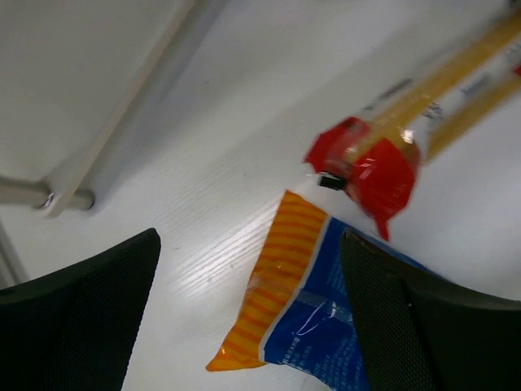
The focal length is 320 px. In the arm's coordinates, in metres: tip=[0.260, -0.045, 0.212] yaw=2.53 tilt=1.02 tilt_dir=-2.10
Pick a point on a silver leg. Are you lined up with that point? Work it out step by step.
Silver leg: pixel (17, 191)
Where the gripper would land if lowered vertically: (278, 238)
Offset right in the image ≈ -0.225 m
Offset up in the image ≈ 0.038 m
Image right, in the arm's axes = (cos(yaw), sin(yaw)) = (cos(2.53), sin(2.53)) = (-0.819, 0.574)
Image up, in the arm's axes = (-sin(yaw), cos(yaw)) = (-0.574, -0.819)
Move = offset right × image right + offset up × image up = -0.225 × (-0.819, 0.574) + 0.038 × (-0.574, -0.819) = (0.162, -0.160) m
New position = tip + move = (0.260, -0.045) + (0.162, -0.160) = (0.422, -0.205) m
Distance to move = √(0.162² + (-0.160)²) = 0.228 m
Lined up (within 0.02 m)? 0.228 ≥ 0.02, so no
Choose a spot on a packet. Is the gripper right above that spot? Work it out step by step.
Packet: pixel (294, 322)
Where the gripper would land if lowered vertically: (278, 238)
Offset right in the image ≈ 0.017 m
Offset up in the image ≈ -0.066 m
Image right, in the arm's axes = (cos(yaw), sin(yaw)) = (cos(2.53), sin(2.53)) = (-0.819, 0.574)
Image up, in the arm's axes = (-sin(yaw), cos(yaw)) = (-0.574, -0.819)
Move = offset right × image right + offset up × image up = 0.017 × (-0.819, 0.574) + (-0.066) × (-0.574, -0.819) = (0.024, 0.064) m
New position = tip + move = (0.260, -0.045) + (0.024, 0.064) = (0.284, 0.019) m
Distance to move = √(0.024² + 0.064²) = 0.068 m
Lined up (within 0.02 m)? 0.068 ≥ 0.02, so no
